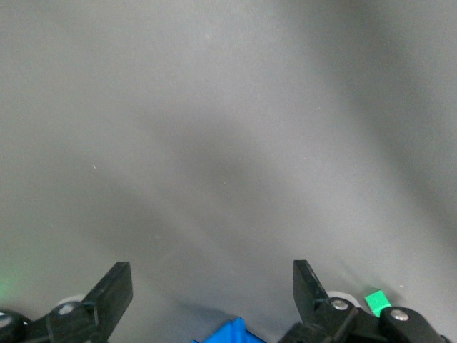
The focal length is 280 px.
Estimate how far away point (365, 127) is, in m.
0.43
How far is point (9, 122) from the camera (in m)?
0.42
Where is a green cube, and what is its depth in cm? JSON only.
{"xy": [376, 301], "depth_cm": 54.1}
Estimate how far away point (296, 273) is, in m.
0.14
